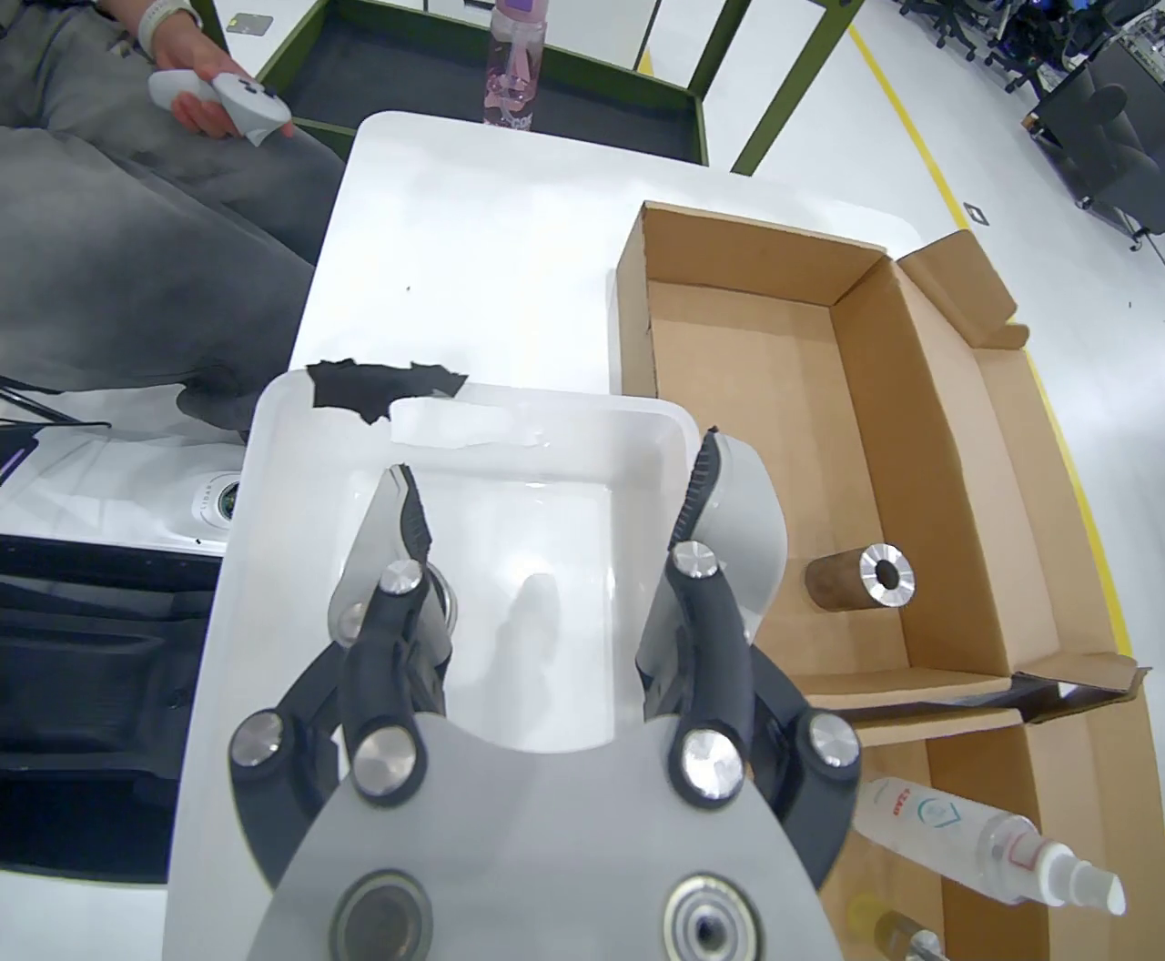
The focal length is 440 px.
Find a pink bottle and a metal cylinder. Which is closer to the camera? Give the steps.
Pink bottle: at (512, 63), depth ~ 57.0 cm
Metal cylinder: at (864, 578), depth ~ 25.1 cm
Compare the depths: 25.1 < 57.0
Closer: metal cylinder
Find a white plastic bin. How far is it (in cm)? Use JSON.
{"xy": [271, 472], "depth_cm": 18.1}
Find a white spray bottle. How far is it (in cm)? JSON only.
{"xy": [967, 848], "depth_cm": 17.7}
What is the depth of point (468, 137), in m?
0.38
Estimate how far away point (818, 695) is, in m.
0.21
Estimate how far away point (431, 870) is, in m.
0.05
